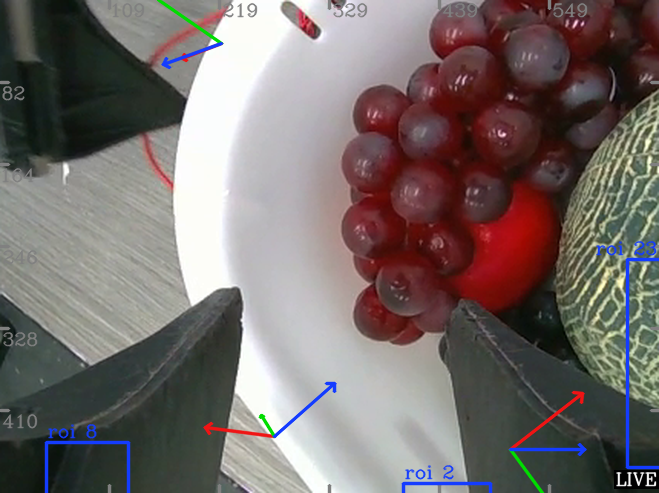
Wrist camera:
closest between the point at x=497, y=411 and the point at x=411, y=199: the point at x=497, y=411
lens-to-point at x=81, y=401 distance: 8.3 cm
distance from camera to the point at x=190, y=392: 10.7 cm
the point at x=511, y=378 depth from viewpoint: 9.3 cm
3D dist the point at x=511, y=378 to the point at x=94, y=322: 34.1 cm
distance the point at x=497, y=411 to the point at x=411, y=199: 9.3 cm
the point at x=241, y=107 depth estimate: 17.7 cm
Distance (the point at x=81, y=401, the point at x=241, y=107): 11.4 cm
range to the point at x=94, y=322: 38.4 cm
